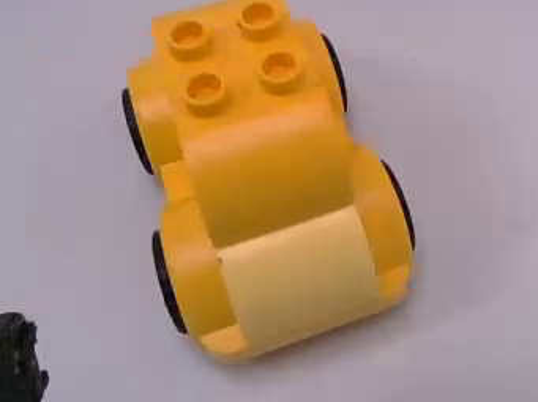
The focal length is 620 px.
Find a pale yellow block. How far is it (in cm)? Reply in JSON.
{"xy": [302, 281], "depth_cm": 13.6}
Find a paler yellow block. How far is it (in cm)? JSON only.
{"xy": [284, 241], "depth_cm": 13.5}
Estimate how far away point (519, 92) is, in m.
0.203
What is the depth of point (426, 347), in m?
0.157
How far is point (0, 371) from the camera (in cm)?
8.6
